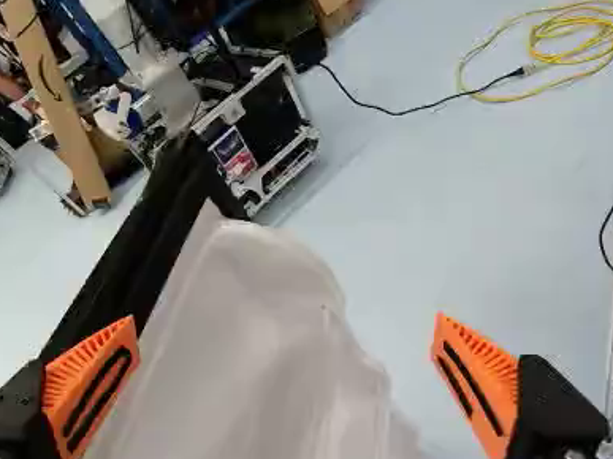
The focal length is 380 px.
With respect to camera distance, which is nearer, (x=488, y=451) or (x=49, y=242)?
(x=488, y=451)

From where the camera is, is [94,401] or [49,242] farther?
[49,242]

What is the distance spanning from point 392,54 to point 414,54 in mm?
118

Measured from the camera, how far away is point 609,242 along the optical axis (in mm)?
964

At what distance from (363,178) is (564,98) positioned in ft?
2.327

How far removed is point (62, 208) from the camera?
215.9cm

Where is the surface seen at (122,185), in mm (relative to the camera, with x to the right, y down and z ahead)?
(-1020, -240, 2055)

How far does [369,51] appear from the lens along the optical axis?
79.99 inches

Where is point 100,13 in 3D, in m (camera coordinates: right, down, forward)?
(-0.588, -0.617, 1.064)

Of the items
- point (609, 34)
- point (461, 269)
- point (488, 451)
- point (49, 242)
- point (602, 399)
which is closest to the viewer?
point (488, 451)

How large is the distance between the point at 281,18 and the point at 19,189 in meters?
2.182

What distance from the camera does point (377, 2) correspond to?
2402 millimetres

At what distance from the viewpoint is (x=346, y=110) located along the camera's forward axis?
1756 mm

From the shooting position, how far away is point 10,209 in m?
2.434

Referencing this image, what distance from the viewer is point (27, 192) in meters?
2.520

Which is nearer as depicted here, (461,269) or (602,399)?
(602,399)

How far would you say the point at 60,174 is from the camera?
2.471 metres

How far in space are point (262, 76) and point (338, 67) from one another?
0.934 m

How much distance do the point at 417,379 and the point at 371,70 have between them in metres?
1.530

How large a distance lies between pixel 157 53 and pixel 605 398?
1.454 m

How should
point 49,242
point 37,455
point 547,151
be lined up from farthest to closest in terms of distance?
1. point 49,242
2. point 547,151
3. point 37,455

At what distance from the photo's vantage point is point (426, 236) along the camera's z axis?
115.3 centimetres

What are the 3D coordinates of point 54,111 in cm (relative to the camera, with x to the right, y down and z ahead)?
(-117.3, -54.9, 171.2)
